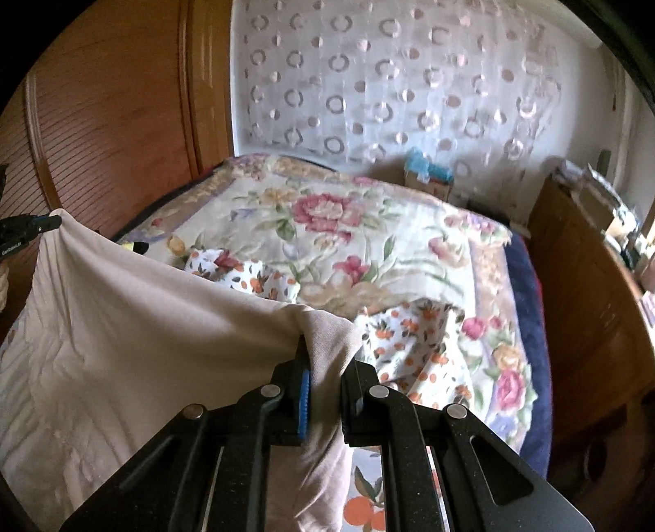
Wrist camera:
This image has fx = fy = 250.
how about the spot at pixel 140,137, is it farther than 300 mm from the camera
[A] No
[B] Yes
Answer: [B]
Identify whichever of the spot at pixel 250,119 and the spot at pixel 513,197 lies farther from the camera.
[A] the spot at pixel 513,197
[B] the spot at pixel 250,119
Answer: [B]
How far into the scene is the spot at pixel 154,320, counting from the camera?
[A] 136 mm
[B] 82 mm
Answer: [A]
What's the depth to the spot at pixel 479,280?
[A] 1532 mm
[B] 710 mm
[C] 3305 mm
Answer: [B]
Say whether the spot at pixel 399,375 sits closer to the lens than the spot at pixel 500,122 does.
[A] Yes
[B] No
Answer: [A]
